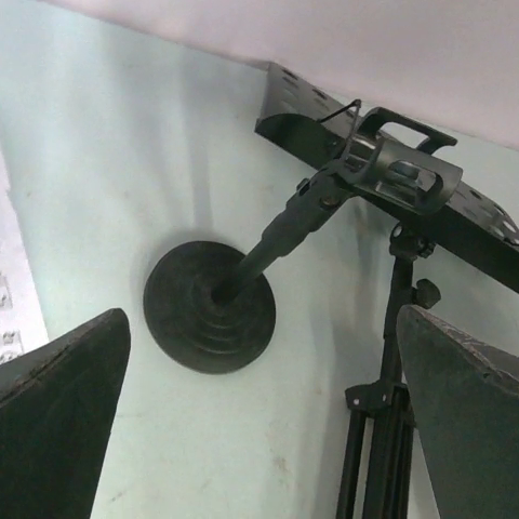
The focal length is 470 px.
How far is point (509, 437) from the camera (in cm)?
8.1
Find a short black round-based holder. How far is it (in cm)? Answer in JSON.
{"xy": [211, 334], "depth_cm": 35.6}
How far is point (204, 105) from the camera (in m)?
0.486
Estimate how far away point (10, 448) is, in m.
0.080
